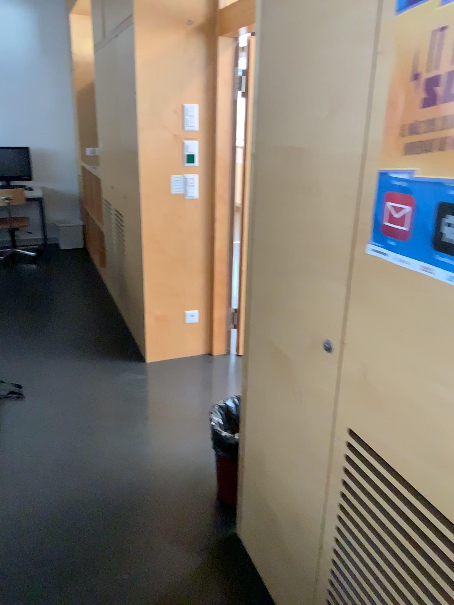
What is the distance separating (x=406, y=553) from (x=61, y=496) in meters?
1.61

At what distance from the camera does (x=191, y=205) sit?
10.5 feet

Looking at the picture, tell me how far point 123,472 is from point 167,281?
1.34 metres

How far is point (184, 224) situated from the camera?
3.22m

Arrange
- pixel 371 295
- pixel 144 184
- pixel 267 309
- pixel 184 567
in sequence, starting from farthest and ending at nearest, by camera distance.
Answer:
1. pixel 144 184
2. pixel 184 567
3. pixel 267 309
4. pixel 371 295

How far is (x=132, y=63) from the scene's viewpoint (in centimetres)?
285

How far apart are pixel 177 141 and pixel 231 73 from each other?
0.51m

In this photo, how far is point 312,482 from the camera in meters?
1.38

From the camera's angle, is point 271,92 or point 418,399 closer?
point 418,399

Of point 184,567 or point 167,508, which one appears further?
point 167,508

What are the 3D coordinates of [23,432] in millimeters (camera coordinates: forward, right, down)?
(2609, -1049, 708)

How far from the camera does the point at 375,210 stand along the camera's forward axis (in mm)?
1003

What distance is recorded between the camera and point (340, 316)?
3.86 ft

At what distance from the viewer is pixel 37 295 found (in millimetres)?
4555

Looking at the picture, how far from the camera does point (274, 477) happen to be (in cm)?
162

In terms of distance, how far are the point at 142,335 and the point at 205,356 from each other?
479 mm

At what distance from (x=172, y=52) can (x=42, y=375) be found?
210cm

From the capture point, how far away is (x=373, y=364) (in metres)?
1.08

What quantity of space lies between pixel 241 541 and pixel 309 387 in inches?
37.3

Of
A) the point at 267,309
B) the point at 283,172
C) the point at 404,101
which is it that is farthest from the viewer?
the point at 267,309

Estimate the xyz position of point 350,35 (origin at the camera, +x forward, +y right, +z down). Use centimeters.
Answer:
(104, 26, -54)

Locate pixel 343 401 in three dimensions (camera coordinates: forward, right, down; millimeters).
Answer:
(1202, 279, 253)

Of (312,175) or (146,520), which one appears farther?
(146,520)
